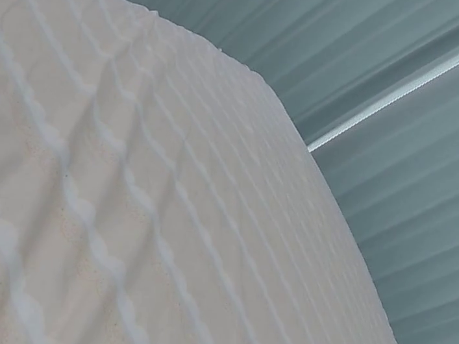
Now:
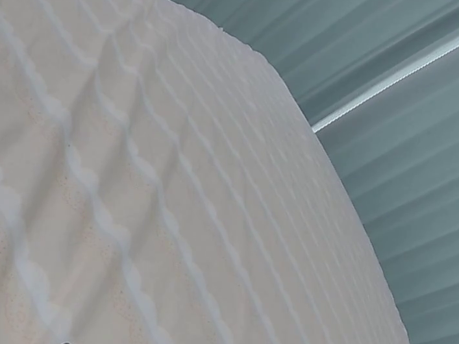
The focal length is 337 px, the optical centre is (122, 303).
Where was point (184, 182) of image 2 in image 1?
[179, 210]
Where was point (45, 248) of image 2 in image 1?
[41, 282]
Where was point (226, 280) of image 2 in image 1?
[219, 309]
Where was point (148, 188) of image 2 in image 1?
[144, 218]
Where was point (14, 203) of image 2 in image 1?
[11, 236]
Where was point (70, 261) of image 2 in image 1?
[65, 294]
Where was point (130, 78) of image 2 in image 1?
[128, 104]
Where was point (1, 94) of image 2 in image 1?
[0, 123]
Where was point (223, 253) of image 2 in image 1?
[216, 281]
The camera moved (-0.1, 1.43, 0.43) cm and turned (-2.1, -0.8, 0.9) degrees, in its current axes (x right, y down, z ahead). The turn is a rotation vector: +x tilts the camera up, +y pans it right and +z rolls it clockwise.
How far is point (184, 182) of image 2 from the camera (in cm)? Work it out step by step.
Match in image 1: (179, 210)
Lens distortion: too large to triangulate
Estimated depth ~ 33.5 cm
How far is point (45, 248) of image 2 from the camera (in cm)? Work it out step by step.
Match in image 1: (41, 282)
Lens distortion: small
Corrected for the turn = (41, 282) rotated by (2.1, 0.8, -0.9) degrees = (45, 271)
Shift in y = 271 - 248 = 23 px
Pixels from centre = 271 - 303 = -32 px
Depth = (focal length * move down - pixels from centre * move ahead) / shift = (337 * 1.43 - (-32) * 0.43) / 23 = (481.91 - (-13.76)) / 23 = 495.67 / 23 = 21.6 cm
